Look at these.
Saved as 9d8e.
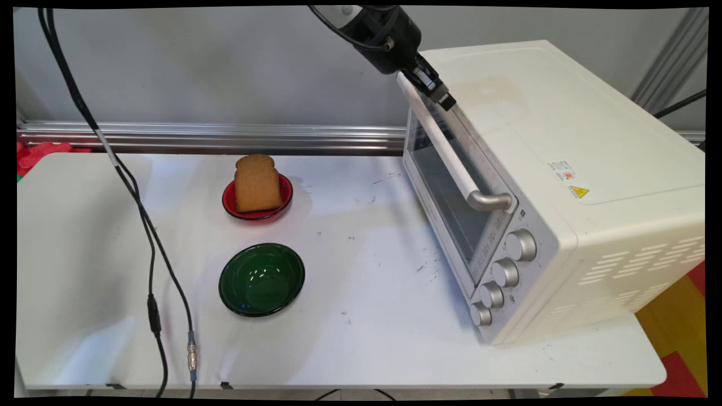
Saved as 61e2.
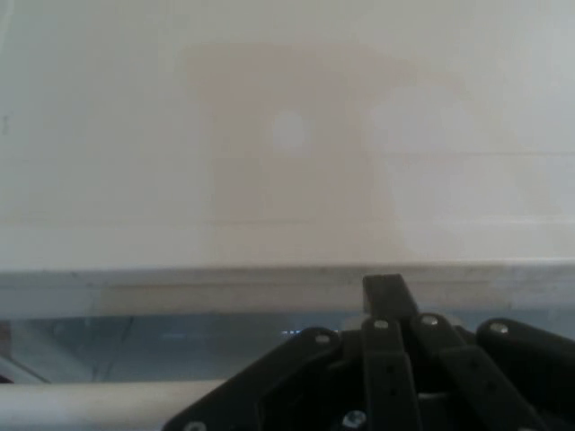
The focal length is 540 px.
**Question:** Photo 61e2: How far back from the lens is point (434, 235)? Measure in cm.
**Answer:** 23.5

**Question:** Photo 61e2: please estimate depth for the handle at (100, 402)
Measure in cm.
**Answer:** 21.2

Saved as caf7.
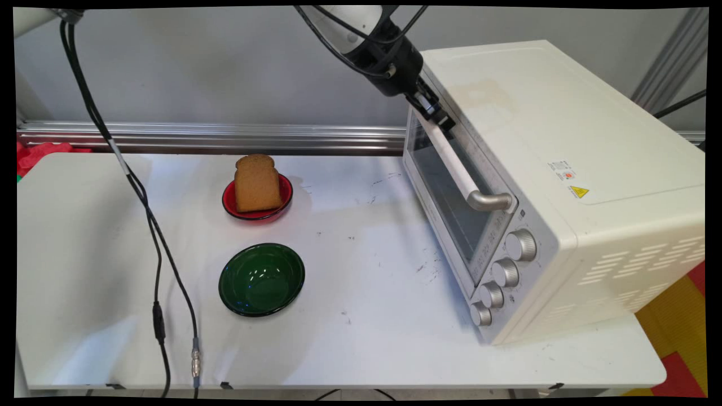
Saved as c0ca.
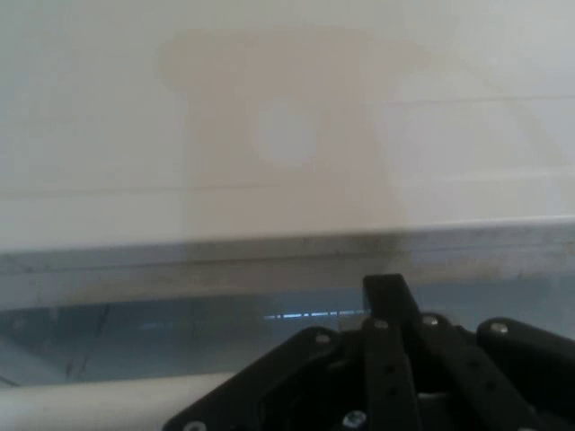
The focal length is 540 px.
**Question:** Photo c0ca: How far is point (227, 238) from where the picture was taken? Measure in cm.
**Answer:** 19.2

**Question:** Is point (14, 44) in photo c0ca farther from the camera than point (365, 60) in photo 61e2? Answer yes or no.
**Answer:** No.

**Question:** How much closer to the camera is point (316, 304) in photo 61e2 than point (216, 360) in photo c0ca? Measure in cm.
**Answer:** 20.9

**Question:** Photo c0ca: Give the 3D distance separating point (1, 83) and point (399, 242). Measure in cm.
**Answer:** 16.7

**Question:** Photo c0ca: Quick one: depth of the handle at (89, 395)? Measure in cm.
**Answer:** 17.9

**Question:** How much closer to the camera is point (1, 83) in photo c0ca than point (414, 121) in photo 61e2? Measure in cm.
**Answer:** 4.6

